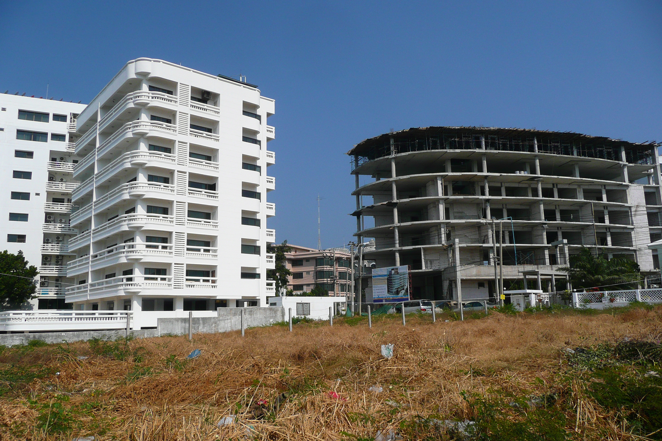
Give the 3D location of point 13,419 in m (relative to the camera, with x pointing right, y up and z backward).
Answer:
(-5.02, -3.14, -7.29)

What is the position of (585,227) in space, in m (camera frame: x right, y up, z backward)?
(34.63, -0.94, -62.84)

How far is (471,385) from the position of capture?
824cm

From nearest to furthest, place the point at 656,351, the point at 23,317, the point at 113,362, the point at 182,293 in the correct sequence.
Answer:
the point at 656,351
the point at 113,362
the point at 23,317
the point at 182,293

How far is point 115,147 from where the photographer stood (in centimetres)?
3816

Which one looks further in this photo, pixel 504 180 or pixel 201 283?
pixel 504 180

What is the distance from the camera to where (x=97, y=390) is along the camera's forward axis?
9562 mm

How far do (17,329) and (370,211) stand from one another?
4538 cm

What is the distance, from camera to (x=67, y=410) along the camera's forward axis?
7.41 meters

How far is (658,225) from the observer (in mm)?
68500

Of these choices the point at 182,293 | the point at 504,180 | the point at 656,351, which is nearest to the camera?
the point at 656,351

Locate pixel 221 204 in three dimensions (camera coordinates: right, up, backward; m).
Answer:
(-8.96, 1.28, -37.66)

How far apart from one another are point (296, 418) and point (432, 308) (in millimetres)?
21428

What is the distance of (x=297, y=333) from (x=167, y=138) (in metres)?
21.2

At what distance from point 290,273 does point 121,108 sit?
3910 cm

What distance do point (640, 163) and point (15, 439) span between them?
82874mm

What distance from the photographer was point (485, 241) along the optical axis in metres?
59.1

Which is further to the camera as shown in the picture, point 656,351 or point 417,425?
point 656,351

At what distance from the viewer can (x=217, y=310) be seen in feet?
109

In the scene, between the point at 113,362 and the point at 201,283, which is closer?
the point at 113,362

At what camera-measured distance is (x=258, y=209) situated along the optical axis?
40094mm

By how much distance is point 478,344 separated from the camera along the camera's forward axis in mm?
13750

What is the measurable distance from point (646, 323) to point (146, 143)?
33.9 m
